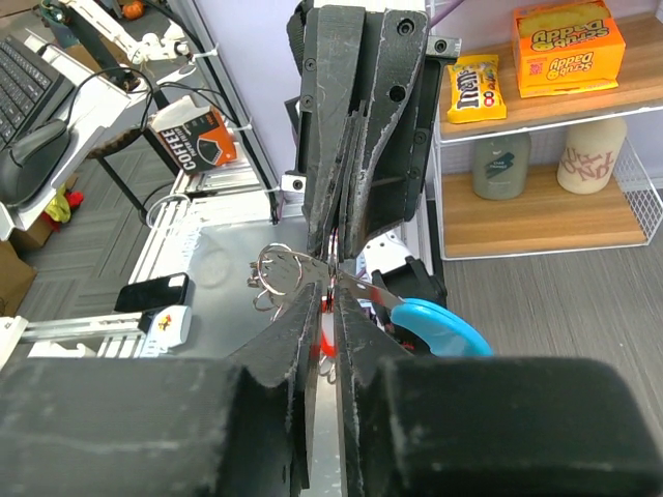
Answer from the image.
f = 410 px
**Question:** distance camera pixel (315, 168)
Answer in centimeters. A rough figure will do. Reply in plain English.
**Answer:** In camera coordinates, pixel (315, 168) has a depth of 21 centimeters.

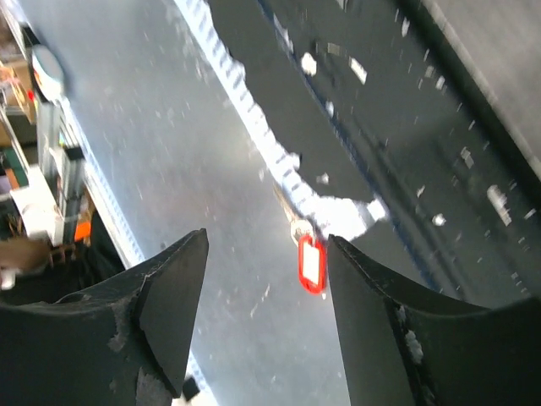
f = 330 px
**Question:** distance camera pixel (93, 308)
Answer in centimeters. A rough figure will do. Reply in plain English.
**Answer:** In camera coordinates, pixel (93, 308) has a depth of 6 centimeters.

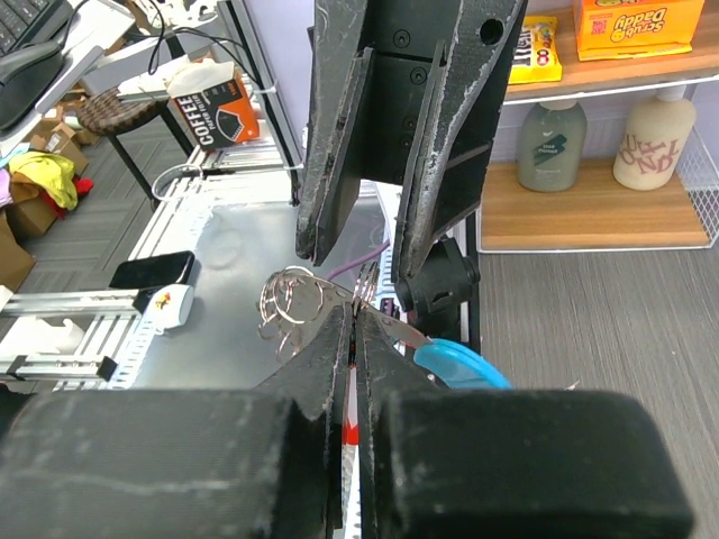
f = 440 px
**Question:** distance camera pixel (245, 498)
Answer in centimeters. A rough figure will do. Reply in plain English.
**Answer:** In camera coordinates, pixel (245, 498) has a depth of 3 centimeters.

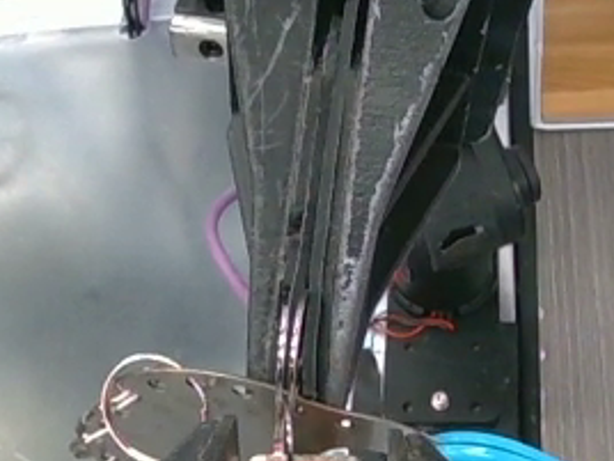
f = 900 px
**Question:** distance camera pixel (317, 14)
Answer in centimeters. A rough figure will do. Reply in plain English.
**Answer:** In camera coordinates, pixel (317, 14) has a depth of 16 centimeters.

